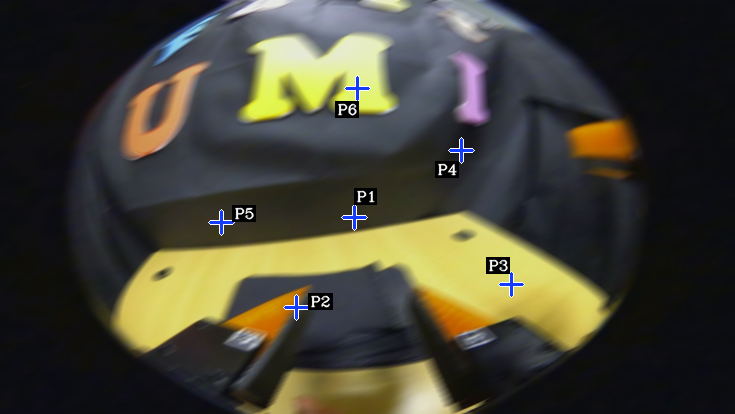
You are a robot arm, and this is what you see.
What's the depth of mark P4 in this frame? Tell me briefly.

The camera sees mark P4 at a depth of 52.0 cm.

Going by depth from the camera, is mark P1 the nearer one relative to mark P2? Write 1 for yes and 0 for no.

0

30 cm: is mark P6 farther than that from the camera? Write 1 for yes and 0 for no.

1

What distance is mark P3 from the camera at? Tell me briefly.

From where the picture was taken, mark P3 is about 27.9 cm away.

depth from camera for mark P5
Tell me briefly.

The distance between the lens and mark P5 is 38.9 cm.

